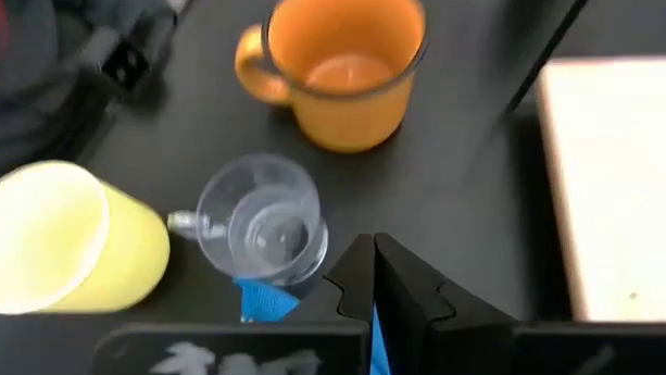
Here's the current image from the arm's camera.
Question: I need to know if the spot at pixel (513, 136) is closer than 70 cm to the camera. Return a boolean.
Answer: true

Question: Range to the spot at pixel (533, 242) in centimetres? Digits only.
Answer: 26.7

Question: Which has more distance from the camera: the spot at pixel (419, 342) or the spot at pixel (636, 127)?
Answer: spot at pixel (636, 127)

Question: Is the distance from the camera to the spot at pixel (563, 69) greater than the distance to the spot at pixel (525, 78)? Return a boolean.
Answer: false

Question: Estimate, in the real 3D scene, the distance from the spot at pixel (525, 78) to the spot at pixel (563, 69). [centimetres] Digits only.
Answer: 5.0

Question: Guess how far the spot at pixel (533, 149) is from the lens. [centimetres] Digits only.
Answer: 29.2

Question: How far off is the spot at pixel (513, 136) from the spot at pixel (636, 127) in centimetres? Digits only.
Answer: 8.1

